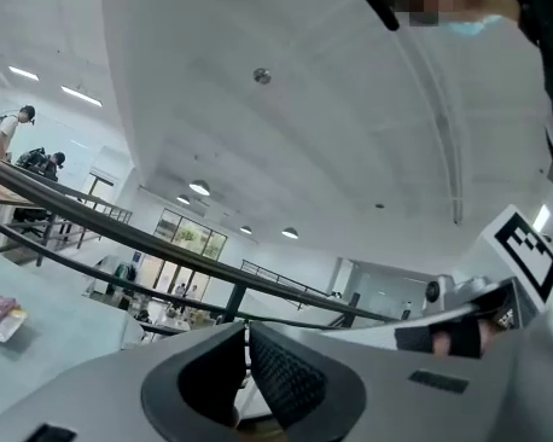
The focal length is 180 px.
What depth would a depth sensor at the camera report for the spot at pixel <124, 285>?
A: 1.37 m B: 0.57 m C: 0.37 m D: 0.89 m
B
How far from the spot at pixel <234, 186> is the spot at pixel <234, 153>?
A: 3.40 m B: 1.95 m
B
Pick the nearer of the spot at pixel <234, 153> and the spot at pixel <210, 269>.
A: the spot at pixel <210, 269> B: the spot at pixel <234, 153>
A
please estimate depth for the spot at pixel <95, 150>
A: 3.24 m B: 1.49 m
A
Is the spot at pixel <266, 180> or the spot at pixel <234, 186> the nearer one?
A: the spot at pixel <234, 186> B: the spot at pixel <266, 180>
B
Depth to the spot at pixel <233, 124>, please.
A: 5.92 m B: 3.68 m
B
